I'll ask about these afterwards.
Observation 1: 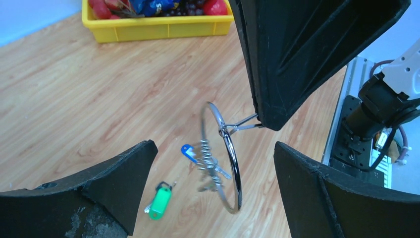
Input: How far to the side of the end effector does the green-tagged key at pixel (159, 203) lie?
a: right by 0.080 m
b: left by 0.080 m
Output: b
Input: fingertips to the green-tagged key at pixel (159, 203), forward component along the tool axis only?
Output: 0.025 m.
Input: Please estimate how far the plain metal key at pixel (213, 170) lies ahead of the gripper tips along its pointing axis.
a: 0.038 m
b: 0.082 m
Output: b
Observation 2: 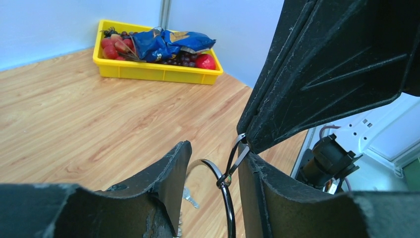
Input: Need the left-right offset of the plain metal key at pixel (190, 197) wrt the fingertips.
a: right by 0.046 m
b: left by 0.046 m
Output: b
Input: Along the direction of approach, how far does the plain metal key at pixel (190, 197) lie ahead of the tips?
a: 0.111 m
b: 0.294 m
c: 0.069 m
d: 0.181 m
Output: c
